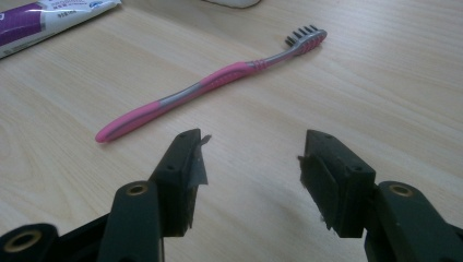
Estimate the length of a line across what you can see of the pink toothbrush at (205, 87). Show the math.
Real size ≈ 18.5 cm
Edge pixels: (97, 141), (323, 30)
Apparent size = √((323 - 97)² + (141 - 30)²) = 252 px
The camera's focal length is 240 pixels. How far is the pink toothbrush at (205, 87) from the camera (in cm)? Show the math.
Distance from the camera = focal length · real size / apparent size = 240 · 18.5 / 252 = 17.6 cm
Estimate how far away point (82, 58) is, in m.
0.21
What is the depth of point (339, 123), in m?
0.16
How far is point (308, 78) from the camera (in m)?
0.18
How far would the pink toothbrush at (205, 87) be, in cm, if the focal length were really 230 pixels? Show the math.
Distance from the camera = focal length · real size / apparent size = 230 · 18.5 / 252 = 16.9 cm
